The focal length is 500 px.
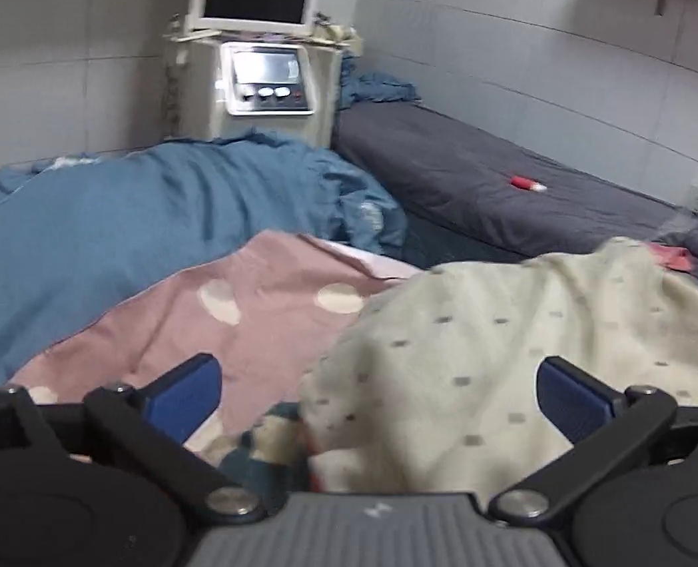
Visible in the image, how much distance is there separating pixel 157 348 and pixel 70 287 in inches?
6.14

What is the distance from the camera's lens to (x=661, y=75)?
135.5cm

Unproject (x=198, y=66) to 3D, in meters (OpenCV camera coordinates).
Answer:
(-0.368, -0.509, 1.078)

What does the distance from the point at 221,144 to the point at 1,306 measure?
0.536m

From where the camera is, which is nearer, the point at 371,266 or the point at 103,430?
the point at 103,430

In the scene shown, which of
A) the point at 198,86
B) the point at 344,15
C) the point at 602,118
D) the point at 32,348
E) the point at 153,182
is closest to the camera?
the point at 32,348

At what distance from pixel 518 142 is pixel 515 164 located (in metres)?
0.306

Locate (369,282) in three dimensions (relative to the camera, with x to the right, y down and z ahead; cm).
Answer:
(3.3, -0.2, 79.8)

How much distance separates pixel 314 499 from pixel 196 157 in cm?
86.5

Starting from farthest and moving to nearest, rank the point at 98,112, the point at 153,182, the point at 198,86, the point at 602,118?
1. the point at 602,118
2. the point at 98,112
3. the point at 198,86
4. the point at 153,182

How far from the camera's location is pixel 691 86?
1286 mm

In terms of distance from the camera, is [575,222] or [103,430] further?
[575,222]

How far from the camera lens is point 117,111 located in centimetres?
131.9

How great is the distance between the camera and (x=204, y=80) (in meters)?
1.072

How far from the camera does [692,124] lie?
1.326 metres

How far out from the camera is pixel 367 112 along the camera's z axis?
1.889 meters

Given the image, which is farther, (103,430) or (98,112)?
(98,112)

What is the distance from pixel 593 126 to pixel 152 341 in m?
1.671

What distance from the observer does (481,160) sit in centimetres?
161.3

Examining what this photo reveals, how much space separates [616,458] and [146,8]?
153.6 centimetres

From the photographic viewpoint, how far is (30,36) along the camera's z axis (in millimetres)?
1035

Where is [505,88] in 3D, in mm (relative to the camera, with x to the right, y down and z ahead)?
(631, -786, 1851)

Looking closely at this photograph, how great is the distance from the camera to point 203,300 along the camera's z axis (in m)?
0.641
